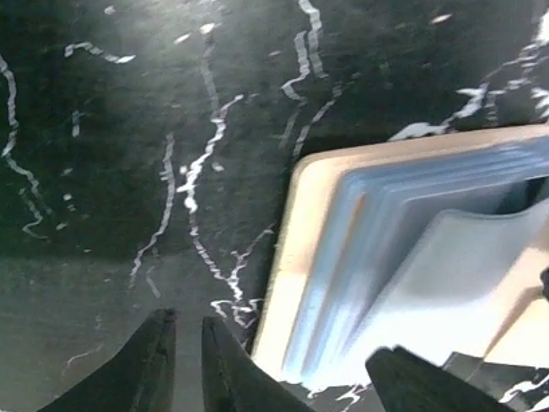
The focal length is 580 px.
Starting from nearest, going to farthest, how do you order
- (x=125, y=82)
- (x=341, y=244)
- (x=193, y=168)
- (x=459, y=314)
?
(x=125, y=82)
(x=193, y=168)
(x=341, y=244)
(x=459, y=314)

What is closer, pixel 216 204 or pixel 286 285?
pixel 216 204

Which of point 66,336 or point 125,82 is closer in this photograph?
point 125,82

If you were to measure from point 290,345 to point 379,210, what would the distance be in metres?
0.065

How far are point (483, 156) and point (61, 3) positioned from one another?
116mm

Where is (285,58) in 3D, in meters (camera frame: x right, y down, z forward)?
(0.002, -0.032, 0.132)

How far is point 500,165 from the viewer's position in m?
0.165

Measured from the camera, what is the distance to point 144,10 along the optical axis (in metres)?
0.112

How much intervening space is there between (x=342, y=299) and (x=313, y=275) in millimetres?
13

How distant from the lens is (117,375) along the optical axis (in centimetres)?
9.5

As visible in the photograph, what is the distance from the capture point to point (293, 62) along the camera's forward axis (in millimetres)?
133

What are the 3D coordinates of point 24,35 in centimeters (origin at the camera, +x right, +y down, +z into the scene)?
(-4.7, -3.2, 10.7)

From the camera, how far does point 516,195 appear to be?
6.73 inches

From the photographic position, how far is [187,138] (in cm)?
13.6

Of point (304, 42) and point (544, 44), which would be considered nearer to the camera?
point (304, 42)

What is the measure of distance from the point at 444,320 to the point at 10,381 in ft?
0.470

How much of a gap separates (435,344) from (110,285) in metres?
0.116

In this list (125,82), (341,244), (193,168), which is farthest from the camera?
(341,244)

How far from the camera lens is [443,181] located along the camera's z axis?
6.22 inches

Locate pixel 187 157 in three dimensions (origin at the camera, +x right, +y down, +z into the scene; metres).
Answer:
(-0.021, -0.011, 0.140)

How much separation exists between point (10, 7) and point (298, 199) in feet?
0.273

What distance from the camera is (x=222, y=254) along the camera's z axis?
167 millimetres

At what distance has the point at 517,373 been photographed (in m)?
0.305
